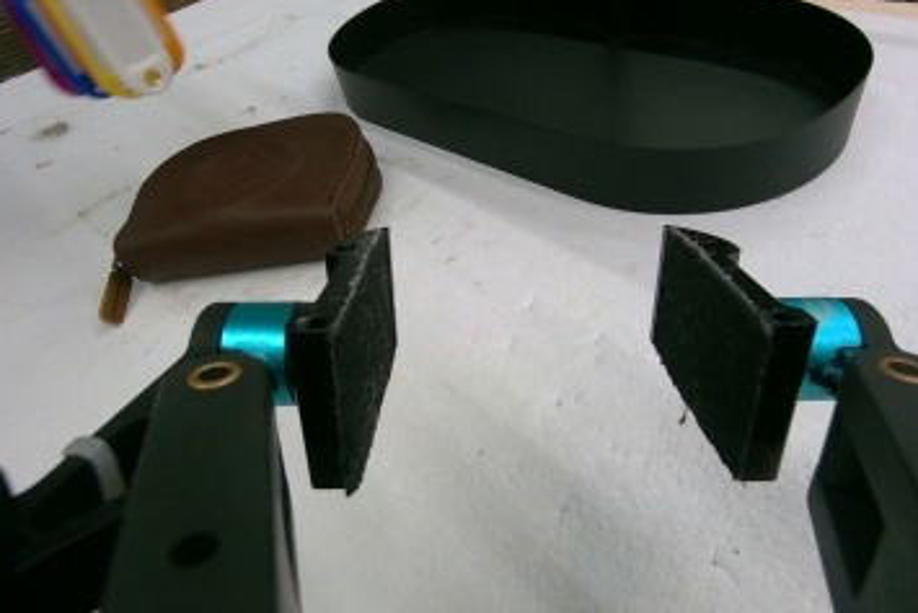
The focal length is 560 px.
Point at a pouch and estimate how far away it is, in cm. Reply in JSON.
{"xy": [244, 197], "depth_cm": 23.4}
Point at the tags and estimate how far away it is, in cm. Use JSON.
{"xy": [94, 40], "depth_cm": 20.3}
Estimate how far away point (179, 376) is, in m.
0.074
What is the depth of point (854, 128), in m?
0.242
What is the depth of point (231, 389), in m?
0.072
